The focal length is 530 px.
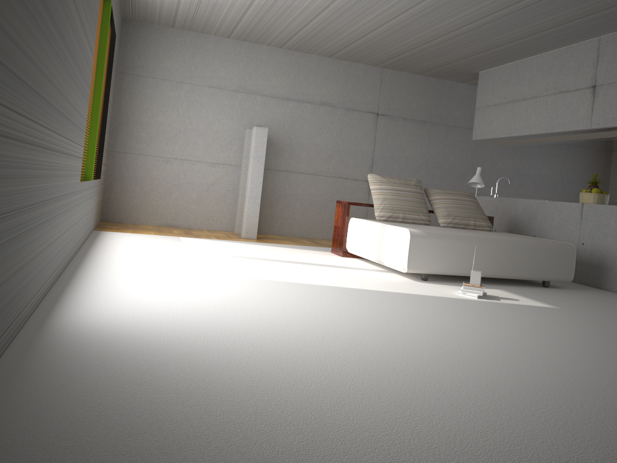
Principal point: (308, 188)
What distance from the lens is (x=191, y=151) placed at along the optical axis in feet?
28.1

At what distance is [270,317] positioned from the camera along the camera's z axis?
326cm

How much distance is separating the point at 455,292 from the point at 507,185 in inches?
242

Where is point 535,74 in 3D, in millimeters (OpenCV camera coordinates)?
(3341, -1680, 7824)

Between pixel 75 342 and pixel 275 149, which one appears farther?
pixel 275 149

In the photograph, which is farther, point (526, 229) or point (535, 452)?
point (526, 229)

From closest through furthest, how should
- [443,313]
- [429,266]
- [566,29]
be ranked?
[443,313] → [429,266] → [566,29]

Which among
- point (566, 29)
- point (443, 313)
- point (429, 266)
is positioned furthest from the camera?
point (566, 29)

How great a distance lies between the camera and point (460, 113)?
397 inches

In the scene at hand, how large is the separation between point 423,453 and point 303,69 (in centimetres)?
797

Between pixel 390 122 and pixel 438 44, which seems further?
pixel 390 122

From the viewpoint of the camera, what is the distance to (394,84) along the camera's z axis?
9.65 meters

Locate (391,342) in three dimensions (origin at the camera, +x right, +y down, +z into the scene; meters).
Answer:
(0.47, 0.86, 2.99)

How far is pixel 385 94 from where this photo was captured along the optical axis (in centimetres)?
960

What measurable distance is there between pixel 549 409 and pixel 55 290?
112 inches

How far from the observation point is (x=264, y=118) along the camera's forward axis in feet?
29.3

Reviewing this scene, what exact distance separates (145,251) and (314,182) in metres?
4.20

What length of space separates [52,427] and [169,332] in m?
1.11

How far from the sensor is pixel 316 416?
1.88 m

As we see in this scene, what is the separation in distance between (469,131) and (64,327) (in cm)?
886

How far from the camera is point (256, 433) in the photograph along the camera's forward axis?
67.2 inches

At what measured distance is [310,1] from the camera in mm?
6623

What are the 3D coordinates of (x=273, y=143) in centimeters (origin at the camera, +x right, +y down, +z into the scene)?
(-59, -77, 899)
